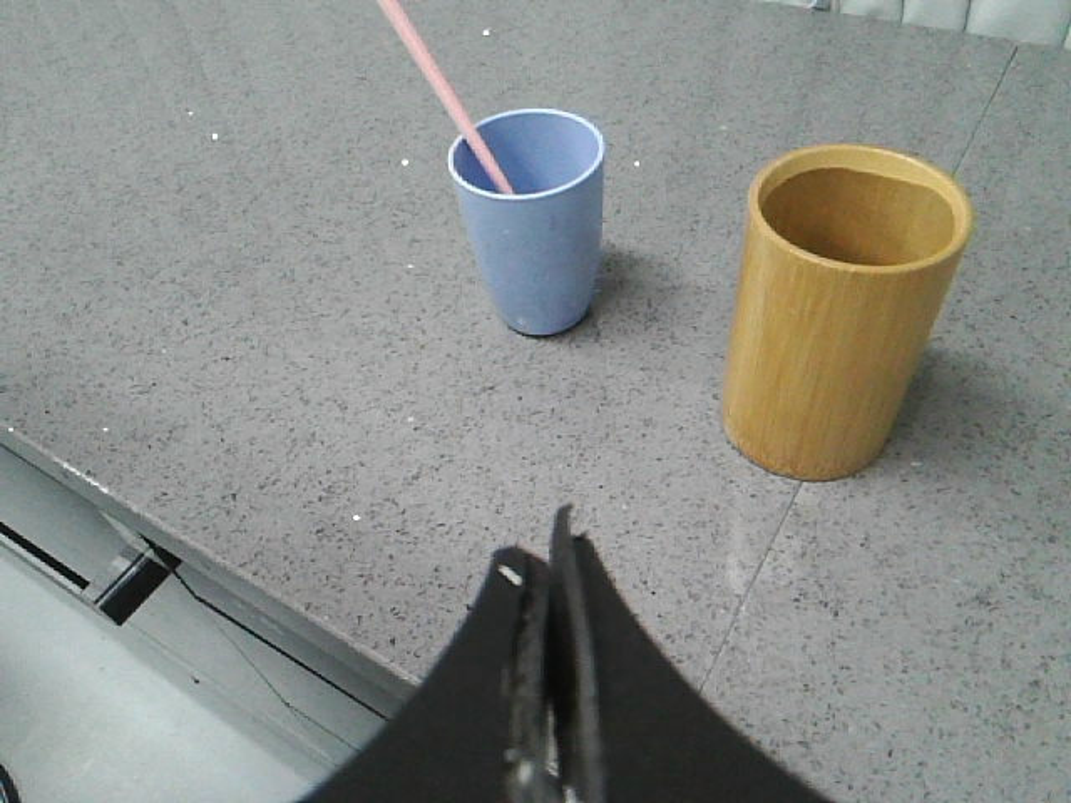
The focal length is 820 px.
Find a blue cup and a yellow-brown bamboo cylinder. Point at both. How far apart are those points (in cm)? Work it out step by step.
Blue cup: pixel (538, 238), depth: about 40.4 cm
Yellow-brown bamboo cylinder: pixel (857, 226), depth: about 36.4 cm
Difference across the image: about 14.0 cm
Depth difference = 40.4 - 36.4 = 4.0 cm
Straight-line distance = sqrt(difference across the image^2 + depth difference^2) = sqrt(14.0^2 + 4.0^2) = 14.6 cm
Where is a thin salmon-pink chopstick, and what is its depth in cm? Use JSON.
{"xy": [429, 71], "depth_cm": 40.5}
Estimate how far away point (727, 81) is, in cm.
64.4
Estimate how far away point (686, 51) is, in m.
0.682
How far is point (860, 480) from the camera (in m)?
0.389
